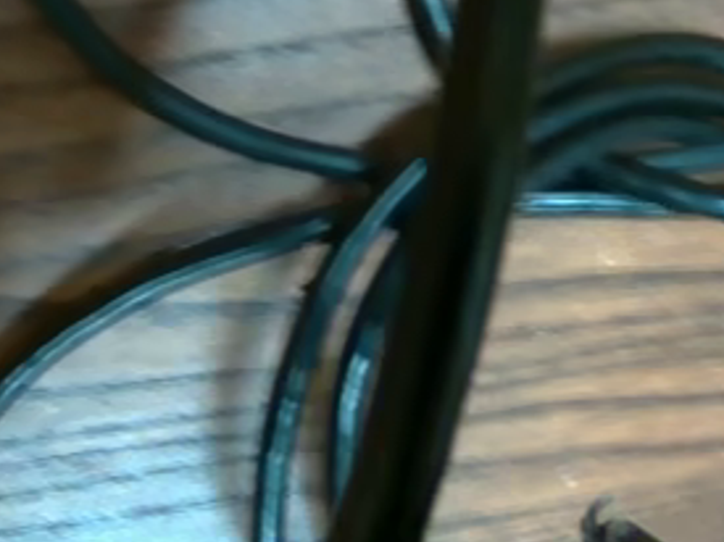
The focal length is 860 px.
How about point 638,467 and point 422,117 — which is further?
point 638,467

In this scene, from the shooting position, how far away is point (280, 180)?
116mm

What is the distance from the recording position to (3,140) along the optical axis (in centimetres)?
10.3

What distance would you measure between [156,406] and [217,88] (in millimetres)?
46

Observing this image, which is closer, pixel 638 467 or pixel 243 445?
pixel 243 445

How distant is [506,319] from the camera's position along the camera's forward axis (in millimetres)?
134

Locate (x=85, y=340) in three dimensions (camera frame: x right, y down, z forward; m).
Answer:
(-0.037, 0.009, 0.112)

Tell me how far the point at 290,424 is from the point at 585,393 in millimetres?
50

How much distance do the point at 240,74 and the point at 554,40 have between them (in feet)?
0.148

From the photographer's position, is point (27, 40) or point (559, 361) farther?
point (559, 361)

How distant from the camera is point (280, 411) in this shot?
126 millimetres

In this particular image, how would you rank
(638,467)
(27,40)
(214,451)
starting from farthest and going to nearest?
(638,467) > (214,451) > (27,40)

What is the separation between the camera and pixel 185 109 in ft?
0.350

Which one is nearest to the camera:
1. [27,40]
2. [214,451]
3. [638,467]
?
[27,40]

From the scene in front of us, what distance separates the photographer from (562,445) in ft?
0.478

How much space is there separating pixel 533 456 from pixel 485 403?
1.5 cm

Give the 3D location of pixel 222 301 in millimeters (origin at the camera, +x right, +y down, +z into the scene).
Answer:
(-20, 4, 119)

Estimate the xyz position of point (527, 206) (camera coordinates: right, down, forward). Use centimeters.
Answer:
(2.4, -0.9, 12.7)

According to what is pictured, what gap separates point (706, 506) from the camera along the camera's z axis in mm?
161

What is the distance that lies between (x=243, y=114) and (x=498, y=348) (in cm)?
5.5

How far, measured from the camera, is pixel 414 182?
11.9 cm

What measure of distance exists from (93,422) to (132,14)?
0.183 ft

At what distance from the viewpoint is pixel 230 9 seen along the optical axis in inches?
4.20
